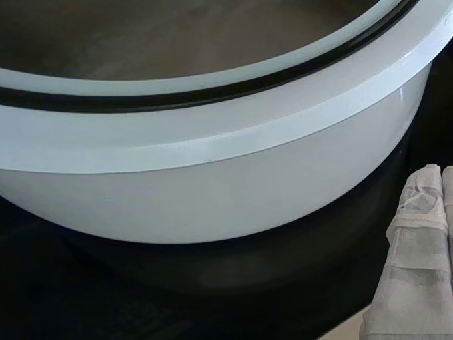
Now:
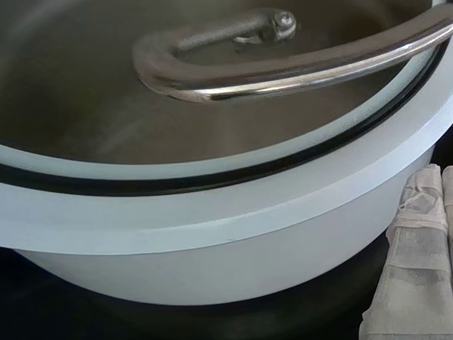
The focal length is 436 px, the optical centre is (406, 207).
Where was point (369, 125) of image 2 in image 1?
[357, 45]
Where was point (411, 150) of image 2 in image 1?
[402, 72]
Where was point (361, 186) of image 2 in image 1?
[348, 108]
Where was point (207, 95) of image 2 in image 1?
out of view
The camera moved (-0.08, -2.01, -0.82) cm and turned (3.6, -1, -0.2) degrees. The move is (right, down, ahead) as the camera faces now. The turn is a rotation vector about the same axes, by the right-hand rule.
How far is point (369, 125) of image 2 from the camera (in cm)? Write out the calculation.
Same point in image 1: (357, 45)
Lens distortion: small
With the camera's turn undone = (357, 45) rotated by (-3.6, 1, 0.2) degrees = (366, 76)
Shift in y = 76 − 125 = -49 px
Pixels from centre = 76 − 207 = -131 px
Depth = (focal length × move down − pixels from centre × move ahead) / shift = (436 × (-2.01) − (-131) × (-0.82)) / (-49) = (-876.36 − 107.42) / (-49) = -983.78 / (-49) = 20.1 cm
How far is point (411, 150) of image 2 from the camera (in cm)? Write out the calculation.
Same point in image 1: (402, 72)
Lens distortion: small
With the camera's turn undone = (402, 72) rotated by (-3.6, 1, 0.2) degrees = (410, 101)
Shift in y = 101 − 150 = -49 px
Pixels from centre = 101 − 207 = -106 px
Depth = (focal length × move down − pixels from centre × move ahead) / shift = (436 × (-2.01) − (-106) × (-0.82)) / (-49) = (-876.36 − 86.92) / (-49) = -963.28 / (-49) = 19.7 cm
